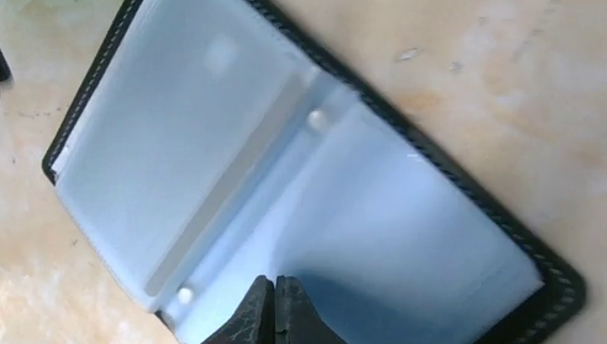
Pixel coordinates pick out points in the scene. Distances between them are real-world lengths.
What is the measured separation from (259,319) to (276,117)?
6.4cm

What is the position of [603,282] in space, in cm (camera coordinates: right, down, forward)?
(6.7, 2.5, 11.8)

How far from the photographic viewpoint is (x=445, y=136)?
0.441ft

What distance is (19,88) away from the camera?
0.216 m

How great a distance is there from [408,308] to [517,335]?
1.03 inches

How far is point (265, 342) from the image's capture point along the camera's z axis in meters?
0.093

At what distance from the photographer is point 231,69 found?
6.24 inches

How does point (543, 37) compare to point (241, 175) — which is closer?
point (543, 37)

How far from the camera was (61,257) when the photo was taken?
20.6 centimetres

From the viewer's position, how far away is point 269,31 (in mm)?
153

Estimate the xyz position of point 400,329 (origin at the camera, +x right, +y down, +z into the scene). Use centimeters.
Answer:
(2.5, 4.1, 13.5)

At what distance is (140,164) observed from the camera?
0.575 ft

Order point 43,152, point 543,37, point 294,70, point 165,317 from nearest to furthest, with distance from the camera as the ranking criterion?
point 543,37, point 294,70, point 165,317, point 43,152

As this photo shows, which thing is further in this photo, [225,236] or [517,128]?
[225,236]

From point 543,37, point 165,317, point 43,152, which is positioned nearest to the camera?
point 543,37

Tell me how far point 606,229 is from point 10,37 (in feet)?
0.726

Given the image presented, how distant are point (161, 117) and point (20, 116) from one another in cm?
8.3

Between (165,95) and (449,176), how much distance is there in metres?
0.092

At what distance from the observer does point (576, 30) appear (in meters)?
0.121

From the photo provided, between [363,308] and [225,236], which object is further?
[225,236]

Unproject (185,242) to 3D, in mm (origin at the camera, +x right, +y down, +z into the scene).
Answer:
(-37, 22, 167)

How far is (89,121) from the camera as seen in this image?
18.8 centimetres

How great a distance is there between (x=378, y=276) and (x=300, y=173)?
0.116 ft
